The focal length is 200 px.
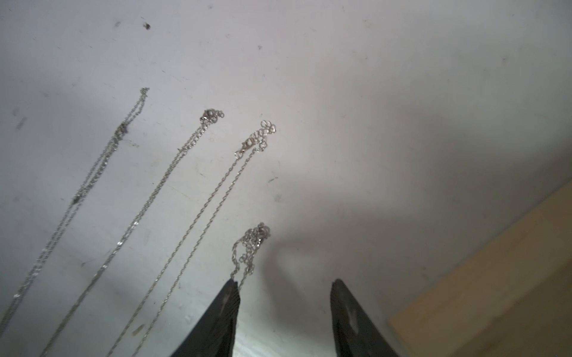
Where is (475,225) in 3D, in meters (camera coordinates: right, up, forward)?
(0.110, -0.027, 0.116)

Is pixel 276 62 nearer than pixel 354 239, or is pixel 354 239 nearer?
pixel 354 239

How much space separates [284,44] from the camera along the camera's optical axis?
0.142 m

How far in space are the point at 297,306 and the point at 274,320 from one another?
0.015m

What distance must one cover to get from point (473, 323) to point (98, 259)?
19.4 centimetres

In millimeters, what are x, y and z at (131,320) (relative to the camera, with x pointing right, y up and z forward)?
(-89, -78, 117)

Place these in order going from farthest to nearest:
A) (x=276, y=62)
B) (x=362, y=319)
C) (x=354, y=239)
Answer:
(x=276, y=62)
(x=354, y=239)
(x=362, y=319)

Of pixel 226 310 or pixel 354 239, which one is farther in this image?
pixel 354 239

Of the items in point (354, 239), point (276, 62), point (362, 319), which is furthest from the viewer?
point (276, 62)

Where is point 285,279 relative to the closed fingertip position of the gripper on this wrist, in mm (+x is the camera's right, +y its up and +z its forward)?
(0, -5, 21)

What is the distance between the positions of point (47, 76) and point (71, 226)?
4.24 inches

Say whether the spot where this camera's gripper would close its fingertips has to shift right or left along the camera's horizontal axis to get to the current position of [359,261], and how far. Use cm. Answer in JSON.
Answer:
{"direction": "right", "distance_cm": 4.3}

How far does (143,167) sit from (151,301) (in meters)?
0.077

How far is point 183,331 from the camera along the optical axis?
11.4 cm

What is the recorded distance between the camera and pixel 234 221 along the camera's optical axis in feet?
0.404

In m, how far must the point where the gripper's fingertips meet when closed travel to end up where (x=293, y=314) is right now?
0.028

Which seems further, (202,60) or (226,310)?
(202,60)

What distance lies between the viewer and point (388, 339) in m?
0.108

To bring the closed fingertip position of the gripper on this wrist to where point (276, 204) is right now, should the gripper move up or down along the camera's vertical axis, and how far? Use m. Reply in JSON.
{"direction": "up", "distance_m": 0.034}

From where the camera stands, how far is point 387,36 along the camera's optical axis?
14.0 centimetres

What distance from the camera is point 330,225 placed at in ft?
0.394

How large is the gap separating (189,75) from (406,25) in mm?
157

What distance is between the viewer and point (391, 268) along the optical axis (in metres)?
0.114

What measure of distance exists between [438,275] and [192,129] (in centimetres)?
17.1

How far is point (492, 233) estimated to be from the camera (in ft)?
0.375

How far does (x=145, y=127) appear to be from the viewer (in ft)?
0.449

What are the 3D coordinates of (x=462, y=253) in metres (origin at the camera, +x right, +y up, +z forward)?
(0.101, -0.041, 0.113)
